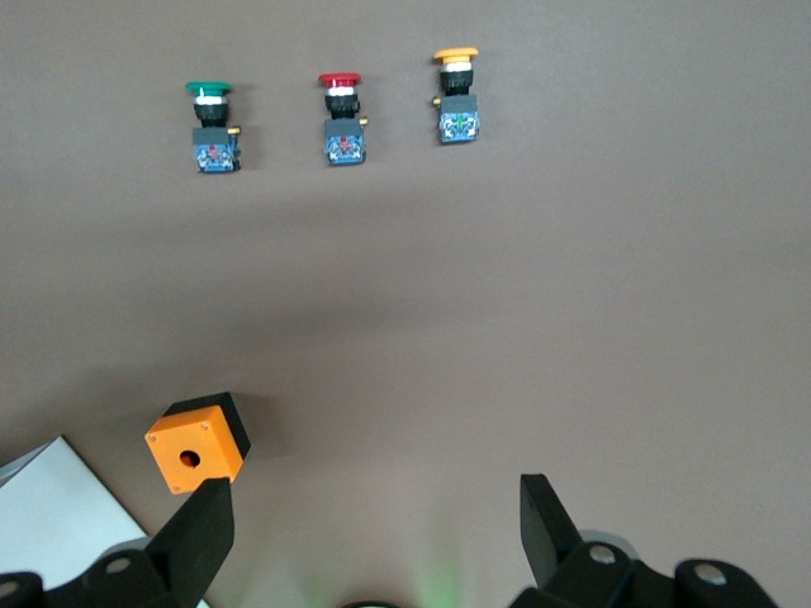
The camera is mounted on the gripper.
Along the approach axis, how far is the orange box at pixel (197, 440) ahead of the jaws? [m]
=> approximately 0.331 meters
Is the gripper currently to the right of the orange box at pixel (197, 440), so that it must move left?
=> yes
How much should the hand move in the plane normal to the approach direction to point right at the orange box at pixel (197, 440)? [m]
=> 0.205 meters left, 0.118 meters down
